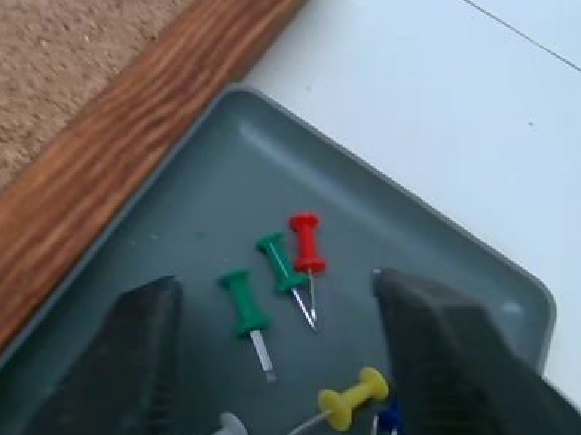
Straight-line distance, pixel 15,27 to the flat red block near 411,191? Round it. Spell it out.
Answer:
not in the image
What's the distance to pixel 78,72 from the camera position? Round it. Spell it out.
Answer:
twelve centimetres
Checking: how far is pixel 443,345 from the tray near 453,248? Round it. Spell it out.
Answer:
eight centimetres
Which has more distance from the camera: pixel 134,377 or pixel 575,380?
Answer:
pixel 575,380
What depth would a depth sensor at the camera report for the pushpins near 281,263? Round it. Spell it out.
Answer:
thirteen centimetres
